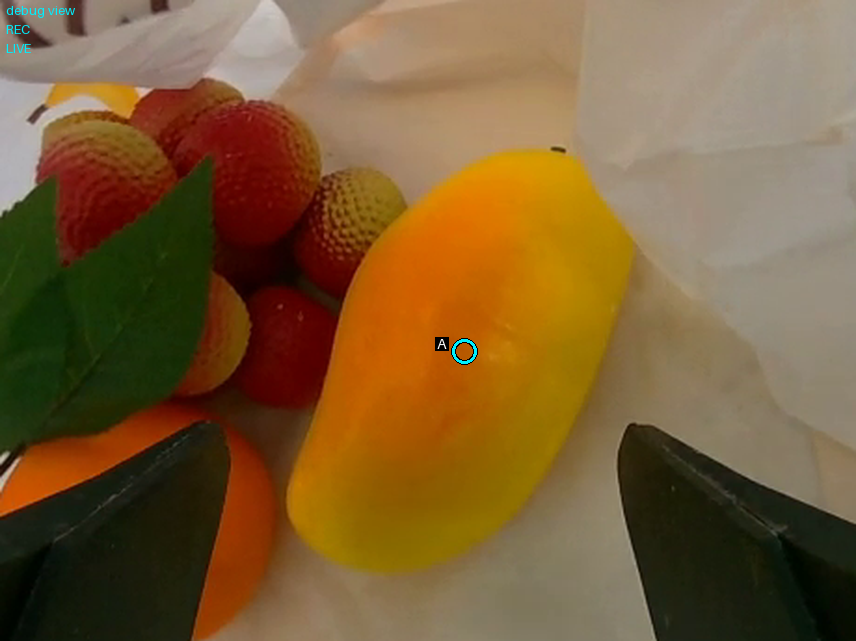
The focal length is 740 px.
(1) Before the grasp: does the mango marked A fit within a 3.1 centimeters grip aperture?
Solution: No
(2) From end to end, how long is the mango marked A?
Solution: 11.1 centimeters
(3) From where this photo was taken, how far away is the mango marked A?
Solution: 16.4 centimeters
